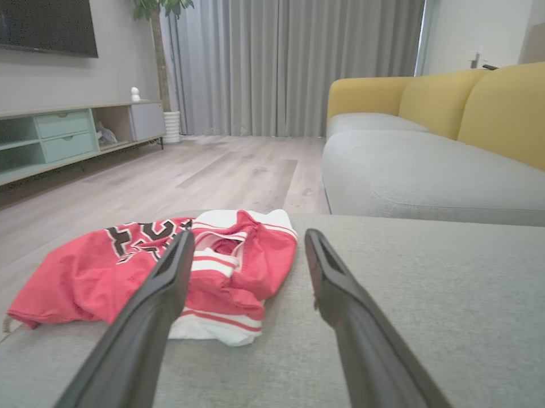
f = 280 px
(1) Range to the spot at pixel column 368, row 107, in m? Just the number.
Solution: 2.73
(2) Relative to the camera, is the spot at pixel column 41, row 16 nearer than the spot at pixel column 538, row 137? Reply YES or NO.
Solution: NO.
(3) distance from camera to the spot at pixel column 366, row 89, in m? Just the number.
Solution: 2.69
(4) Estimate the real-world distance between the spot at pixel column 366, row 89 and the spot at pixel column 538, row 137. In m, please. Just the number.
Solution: 1.91
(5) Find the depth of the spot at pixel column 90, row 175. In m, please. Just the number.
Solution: 1.96
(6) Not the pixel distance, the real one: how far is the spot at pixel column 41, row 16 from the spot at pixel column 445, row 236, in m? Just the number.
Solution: 2.57
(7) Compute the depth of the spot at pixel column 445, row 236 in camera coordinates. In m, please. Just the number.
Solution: 0.39
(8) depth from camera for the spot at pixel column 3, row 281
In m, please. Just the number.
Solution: 0.82
